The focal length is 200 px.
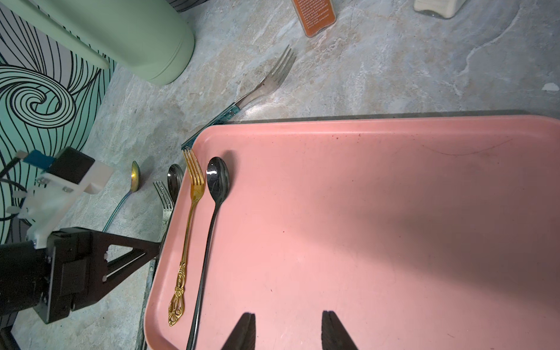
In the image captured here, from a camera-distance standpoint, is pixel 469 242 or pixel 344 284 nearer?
pixel 469 242

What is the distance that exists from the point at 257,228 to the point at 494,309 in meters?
0.192

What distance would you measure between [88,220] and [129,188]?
14.2cm

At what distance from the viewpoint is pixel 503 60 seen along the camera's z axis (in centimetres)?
16.1

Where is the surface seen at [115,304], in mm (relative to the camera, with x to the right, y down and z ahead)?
(-260, 191, 321)

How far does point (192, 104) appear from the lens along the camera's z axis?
353mm

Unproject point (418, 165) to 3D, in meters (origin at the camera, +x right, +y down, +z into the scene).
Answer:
(0.116, -0.008, 0.164)

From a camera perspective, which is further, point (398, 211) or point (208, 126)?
point (208, 126)

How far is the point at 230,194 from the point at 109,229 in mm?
307

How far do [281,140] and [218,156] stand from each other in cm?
9.4

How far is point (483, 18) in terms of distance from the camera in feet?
0.571

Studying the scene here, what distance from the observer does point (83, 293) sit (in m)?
0.210

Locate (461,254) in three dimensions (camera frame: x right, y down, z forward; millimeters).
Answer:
(132, 54, 142)

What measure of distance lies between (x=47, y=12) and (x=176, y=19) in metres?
0.166

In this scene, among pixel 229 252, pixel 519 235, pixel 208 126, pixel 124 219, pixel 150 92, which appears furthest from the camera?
pixel 150 92

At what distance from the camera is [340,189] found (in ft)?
0.611

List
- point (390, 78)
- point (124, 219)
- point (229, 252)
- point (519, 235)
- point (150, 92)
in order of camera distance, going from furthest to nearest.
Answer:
1. point (150, 92)
2. point (124, 219)
3. point (229, 252)
4. point (390, 78)
5. point (519, 235)

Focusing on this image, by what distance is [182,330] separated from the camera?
0.820ft

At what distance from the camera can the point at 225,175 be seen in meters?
0.247

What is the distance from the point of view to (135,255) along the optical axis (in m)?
0.264

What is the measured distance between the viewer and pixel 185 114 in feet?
1.166

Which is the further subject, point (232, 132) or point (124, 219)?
point (124, 219)

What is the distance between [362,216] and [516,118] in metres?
0.124
